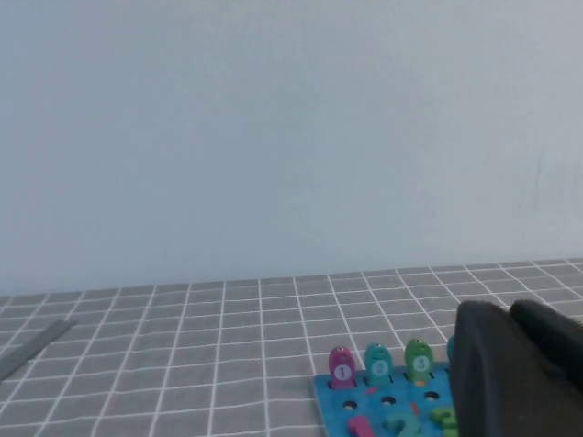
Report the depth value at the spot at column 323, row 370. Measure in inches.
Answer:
21.2
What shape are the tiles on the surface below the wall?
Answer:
Rectangular or square
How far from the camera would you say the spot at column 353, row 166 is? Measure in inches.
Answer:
29.5
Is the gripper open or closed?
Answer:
I can't tell, because only a dark, blurry part at the edge of the photo is visible.
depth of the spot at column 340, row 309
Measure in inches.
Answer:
26.4
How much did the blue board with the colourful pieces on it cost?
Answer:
The photo doesn't show what the board cost, so I can't tell.
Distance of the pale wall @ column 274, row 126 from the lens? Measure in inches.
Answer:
28.6
